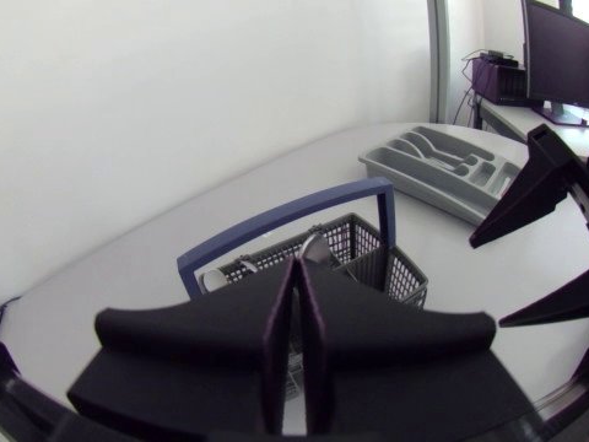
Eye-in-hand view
depth order the spot at (254, 224) vs the drawer organizer near (443, 172) - farther	drawer organizer near (443, 172)
distance from camera to the spot at (433, 122) (centimetres)	90.4
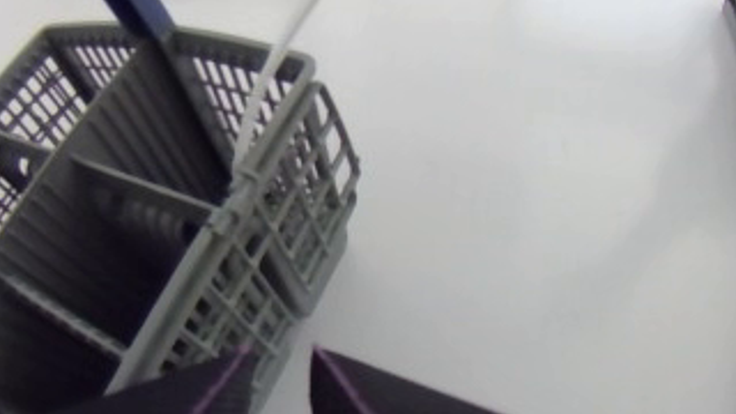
depth order the spot at (258, 217) vs the spot at (325, 272) - farther	spot at (325, 272)
distance from camera to the spot at (672, 26) (centimetres)	33.4
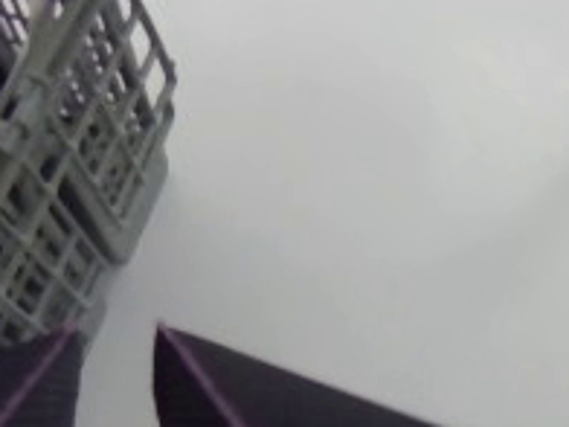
depth order the spot at (283, 123) vs the spot at (56, 100) - farther	spot at (283, 123)
distance from camera to the spot at (384, 387) (centimetres)	22.9
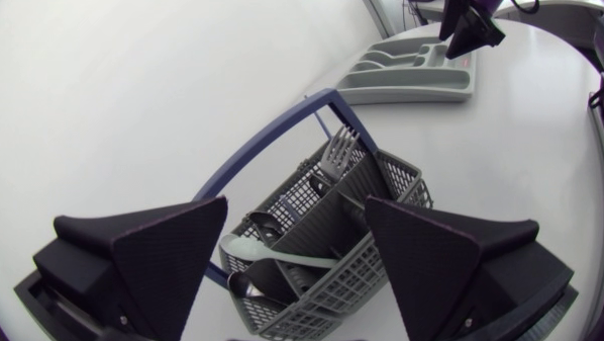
depth order the basket near (388, 188) vs the pale green spoon near (285, 258) - farther	basket
distance from camera to the organizer near (412, 72) (centimetres)	44.7
